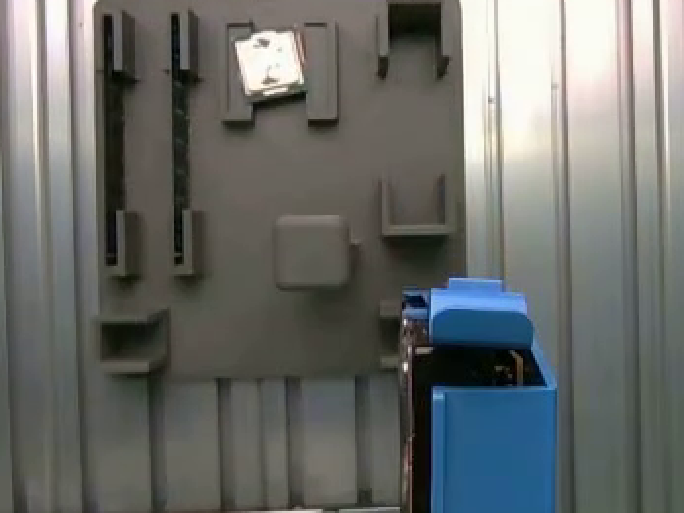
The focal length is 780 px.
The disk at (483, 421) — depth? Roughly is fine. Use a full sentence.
The disk at (483, 421) lies at roughly 12 centimeters from the camera.
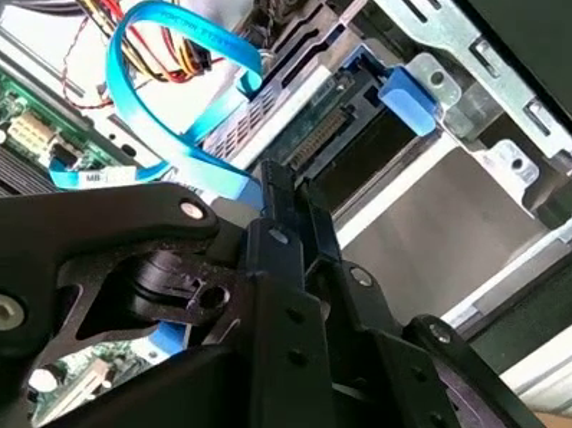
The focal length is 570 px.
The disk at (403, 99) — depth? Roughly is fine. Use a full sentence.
The disk at (403, 99) lies at roughly 15 centimeters from the camera.
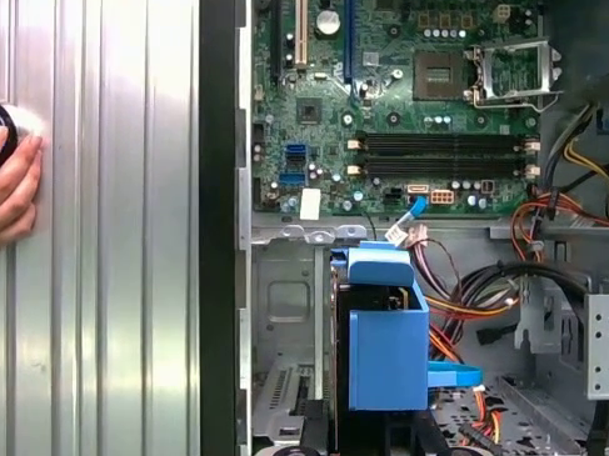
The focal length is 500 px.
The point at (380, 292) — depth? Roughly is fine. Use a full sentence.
The point at (380, 292) lies at roughly 13 centimeters from the camera.
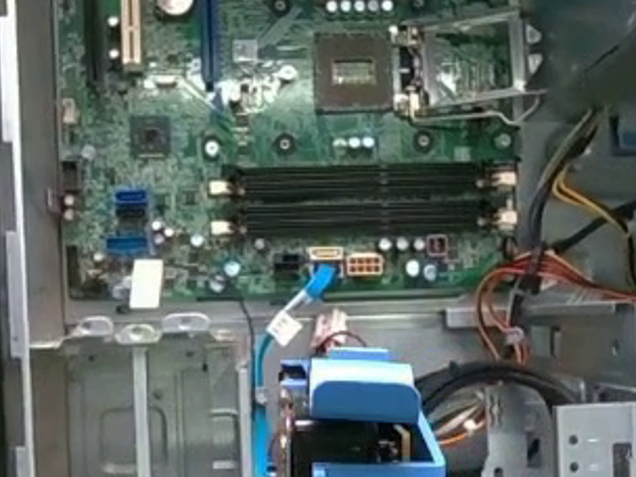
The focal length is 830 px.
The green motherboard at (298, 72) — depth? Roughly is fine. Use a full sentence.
The green motherboard at (298, 72) lies at roughly 45 centimeters from the camera.
